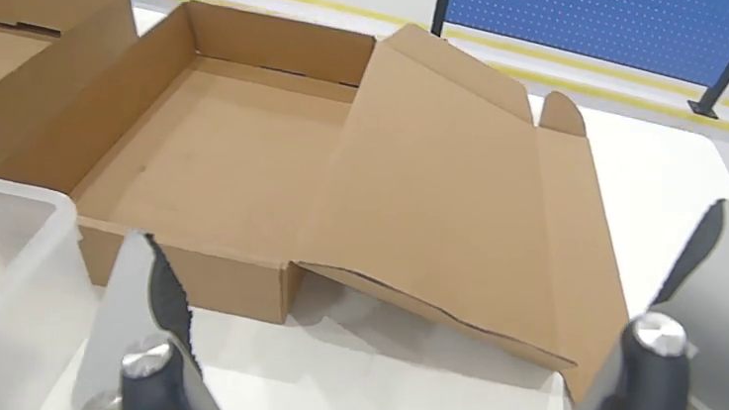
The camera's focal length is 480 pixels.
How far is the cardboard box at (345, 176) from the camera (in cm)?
41.1
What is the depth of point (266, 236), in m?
0.381
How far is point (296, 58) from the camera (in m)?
0.532
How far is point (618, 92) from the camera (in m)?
2.366
